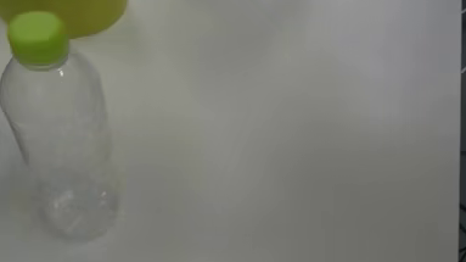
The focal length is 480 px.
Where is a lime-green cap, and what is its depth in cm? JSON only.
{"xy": [31, 37], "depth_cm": 26.1}
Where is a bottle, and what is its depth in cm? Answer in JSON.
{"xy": [56, 110], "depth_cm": 29.2}
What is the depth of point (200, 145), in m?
0.499
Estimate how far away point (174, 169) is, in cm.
47.7
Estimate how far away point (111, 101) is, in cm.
51.4
